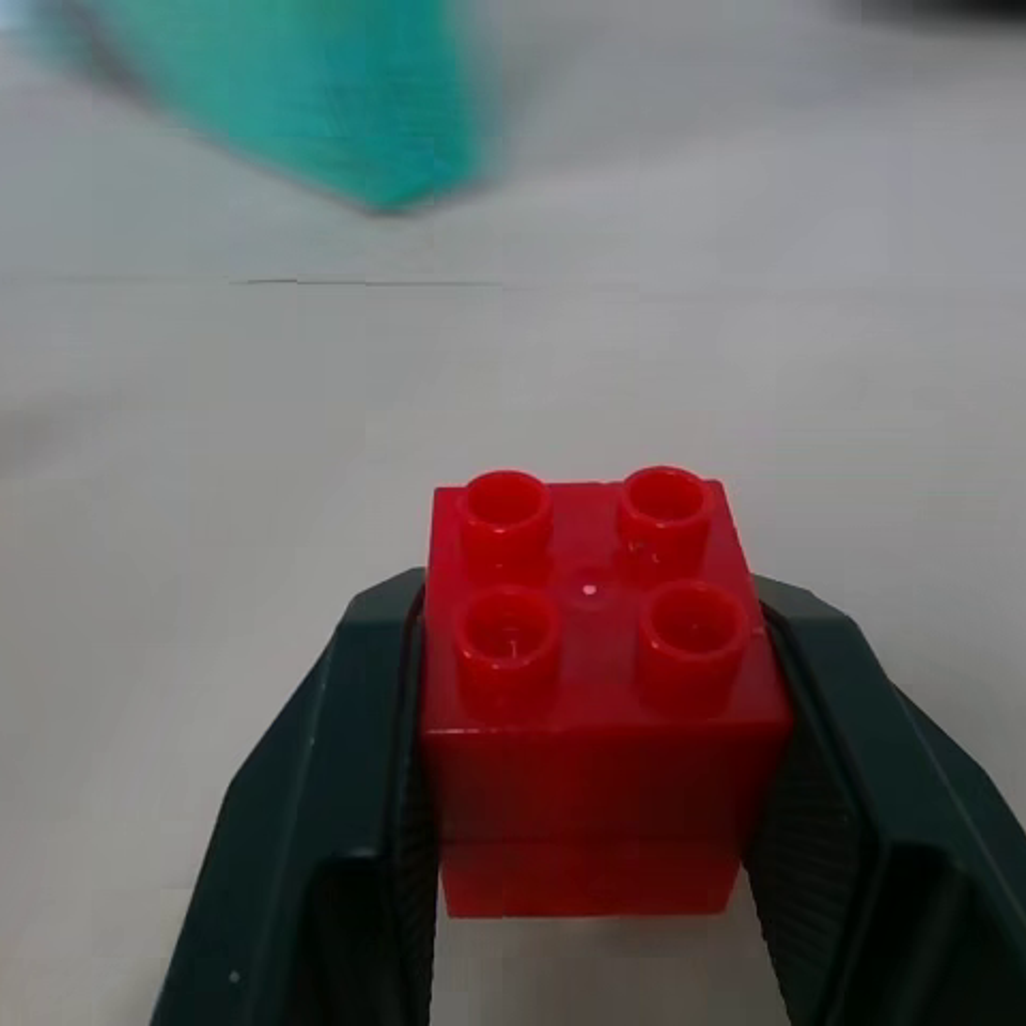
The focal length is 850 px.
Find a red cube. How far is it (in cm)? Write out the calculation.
Location: (610, 714)
Edges: (424, 690), (783, 690)
Span in pixels = 783 - 424 = 359 px
True span ~ 2.9 cm
Distance from the camera = focal length * true span / span in pixels = 850 * 2.9 / 359 = 6.9 cm
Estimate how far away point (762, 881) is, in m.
0.074
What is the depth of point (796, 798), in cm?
6.6
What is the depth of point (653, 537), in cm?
7.5
